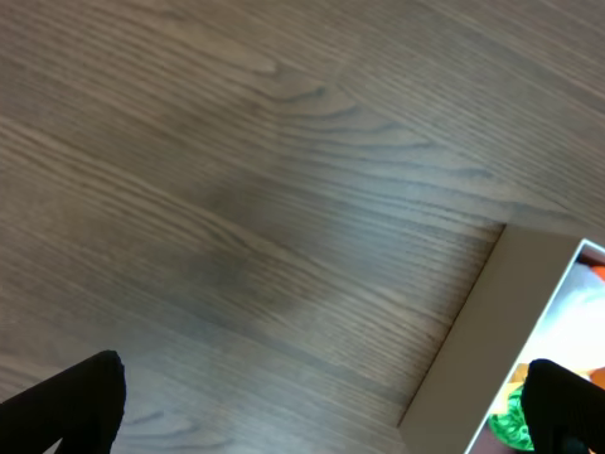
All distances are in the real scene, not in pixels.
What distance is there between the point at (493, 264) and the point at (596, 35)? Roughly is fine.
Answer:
196 mm
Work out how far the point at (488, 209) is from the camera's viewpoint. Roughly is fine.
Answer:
315 mm
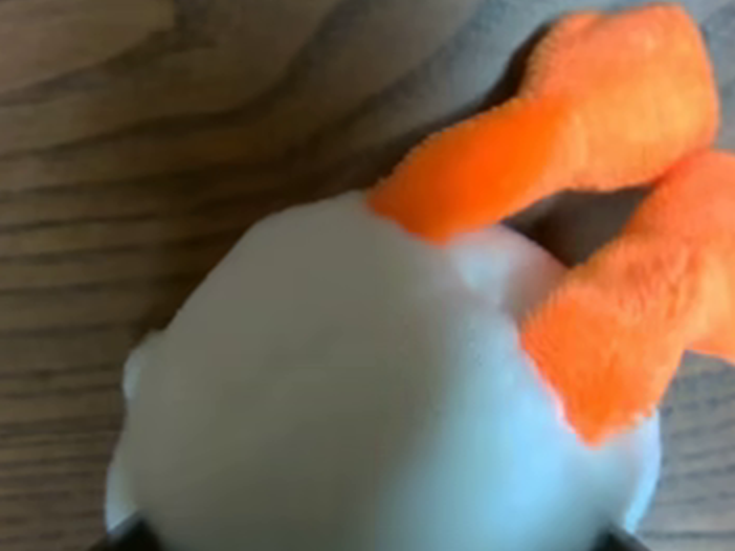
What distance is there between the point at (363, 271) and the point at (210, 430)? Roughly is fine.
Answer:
26 mm
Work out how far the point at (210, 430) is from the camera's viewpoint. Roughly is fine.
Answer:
79 mm
